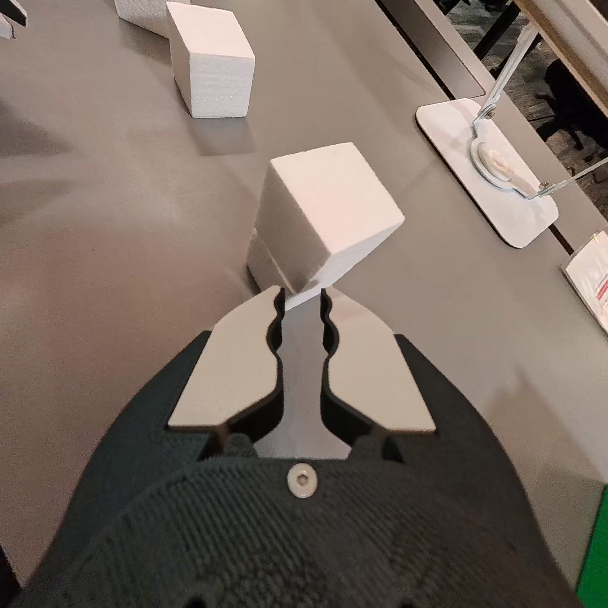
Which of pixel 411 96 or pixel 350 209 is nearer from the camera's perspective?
pixel 350 209

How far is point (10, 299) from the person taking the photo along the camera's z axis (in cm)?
14.0

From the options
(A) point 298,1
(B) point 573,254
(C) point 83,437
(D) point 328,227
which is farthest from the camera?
(B) point 573,254

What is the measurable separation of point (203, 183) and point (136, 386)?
15.4cm

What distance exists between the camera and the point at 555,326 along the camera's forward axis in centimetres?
29.7

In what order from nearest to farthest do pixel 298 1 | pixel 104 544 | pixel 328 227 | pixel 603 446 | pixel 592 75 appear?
pixel 104 544, pixel 328 227, pixel 592 75, pixel 603 446, pixel 298 1

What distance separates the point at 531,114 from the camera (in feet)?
7.491

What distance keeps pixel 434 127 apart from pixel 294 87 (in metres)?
0.193

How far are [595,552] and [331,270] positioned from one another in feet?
1.066

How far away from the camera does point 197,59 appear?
0.179 meters

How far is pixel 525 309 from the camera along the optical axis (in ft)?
0.943

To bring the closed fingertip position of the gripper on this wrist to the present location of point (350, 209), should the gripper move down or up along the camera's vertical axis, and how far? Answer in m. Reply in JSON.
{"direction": "up", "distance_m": 0.035}

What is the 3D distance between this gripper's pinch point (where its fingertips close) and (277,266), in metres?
0.021

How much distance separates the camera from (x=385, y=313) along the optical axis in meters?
0.222

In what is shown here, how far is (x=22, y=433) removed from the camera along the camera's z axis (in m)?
0.126

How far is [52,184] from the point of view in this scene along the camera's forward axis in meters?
0.165

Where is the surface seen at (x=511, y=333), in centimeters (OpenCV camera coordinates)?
(21.9, 3.1, 26.9)

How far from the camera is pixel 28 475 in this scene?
0.401 ft

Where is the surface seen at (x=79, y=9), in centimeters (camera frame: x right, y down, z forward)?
(-18.7, -24.6, 21.3)

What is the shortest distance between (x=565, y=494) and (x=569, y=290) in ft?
0.790

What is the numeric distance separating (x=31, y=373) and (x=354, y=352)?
168mm

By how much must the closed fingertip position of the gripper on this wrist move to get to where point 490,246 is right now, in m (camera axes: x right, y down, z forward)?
(0.222, -0.061, 0.157)

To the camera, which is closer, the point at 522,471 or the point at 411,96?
the point at 522,471

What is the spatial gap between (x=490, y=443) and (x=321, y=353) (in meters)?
0.134

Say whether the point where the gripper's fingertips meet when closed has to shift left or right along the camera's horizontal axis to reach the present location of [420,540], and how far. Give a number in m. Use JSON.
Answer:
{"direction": "right", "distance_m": 0.020}

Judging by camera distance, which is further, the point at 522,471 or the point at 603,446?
the point at 603,446

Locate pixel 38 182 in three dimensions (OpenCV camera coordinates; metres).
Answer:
(-0.170, -0.078, 0.163)
